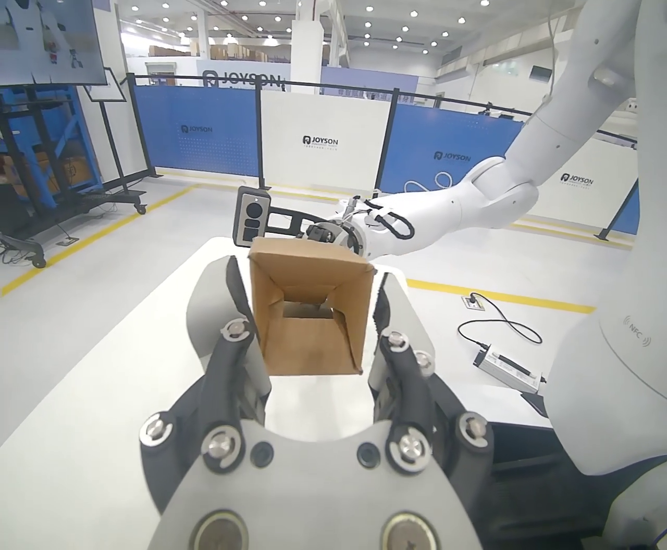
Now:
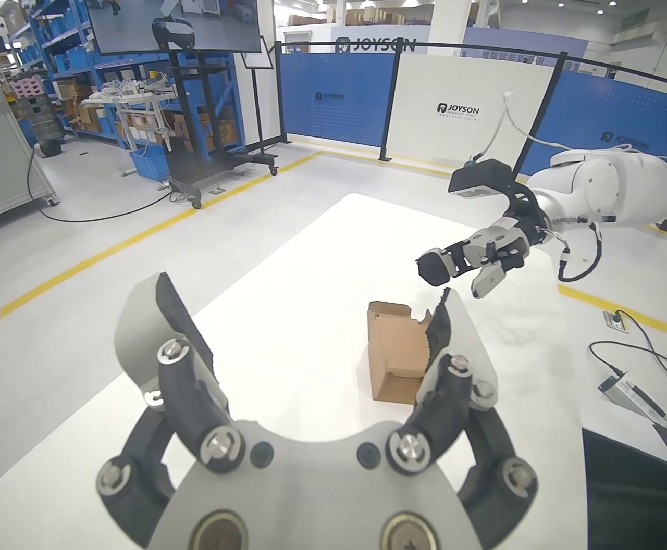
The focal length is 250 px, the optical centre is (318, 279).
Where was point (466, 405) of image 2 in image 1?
on the gripper
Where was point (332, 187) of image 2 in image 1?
[213, 221]
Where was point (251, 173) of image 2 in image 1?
[112, 214]
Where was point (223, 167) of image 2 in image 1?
[73, 212]
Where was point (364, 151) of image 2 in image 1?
[242, 182]
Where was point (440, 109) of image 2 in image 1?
[305, 141]
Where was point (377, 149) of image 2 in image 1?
[255, 179]
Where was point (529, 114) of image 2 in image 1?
[377, 142]
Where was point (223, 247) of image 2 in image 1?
[80, 311]
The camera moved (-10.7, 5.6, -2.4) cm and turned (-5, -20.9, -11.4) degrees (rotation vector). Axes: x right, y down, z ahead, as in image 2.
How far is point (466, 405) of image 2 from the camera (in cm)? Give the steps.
Same point in image 1: it moves with the camera, so can't triangulate
Estimated depth ≈ 6.9 cm
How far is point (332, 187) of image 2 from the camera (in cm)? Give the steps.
Same point in image 1: (213, 221)
Lens distortion: small
With the camera's turn undone = (213, 221) rotated by (5, 20.9, 11.4) degrees = (323, 192)
Disparity in x = 323 - 332 = -9 px, too small to triangulate
Estimated depth ≈ 240.9 cm
